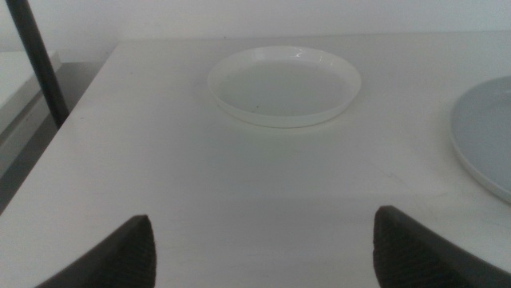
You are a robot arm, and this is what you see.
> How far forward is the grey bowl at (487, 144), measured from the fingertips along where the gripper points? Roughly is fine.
23 centimeters in the pointing direction.
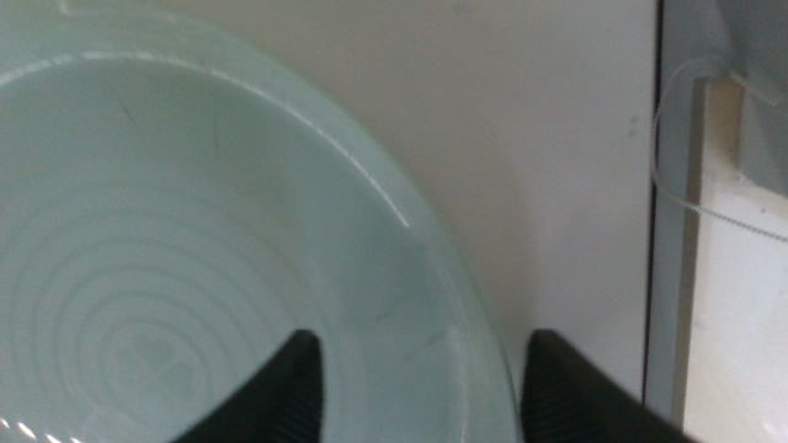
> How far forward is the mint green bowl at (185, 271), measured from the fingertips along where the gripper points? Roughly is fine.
4 centimeters in the pointing direction.
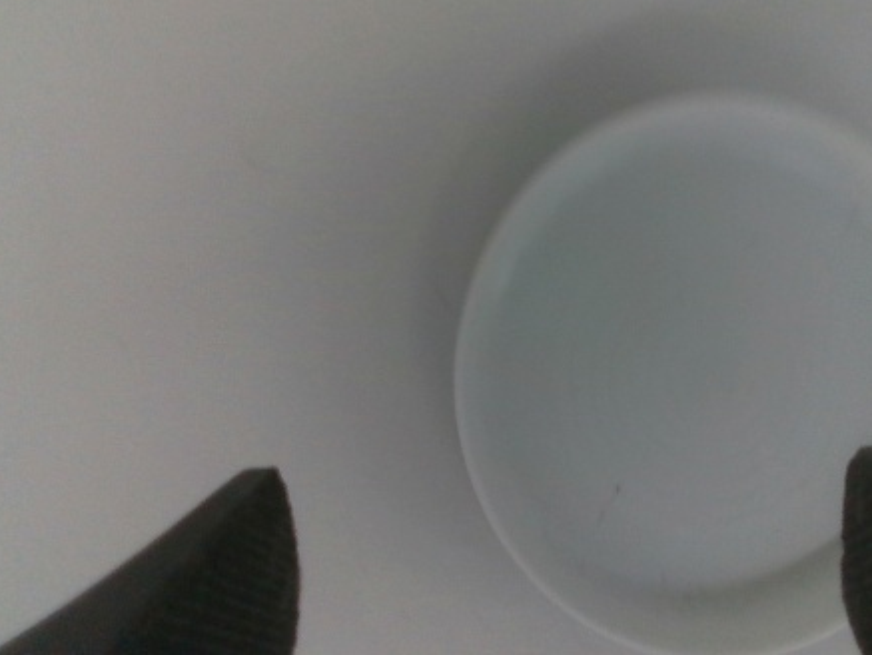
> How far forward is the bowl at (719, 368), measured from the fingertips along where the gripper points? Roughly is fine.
20 centimeters in the pointing direction.
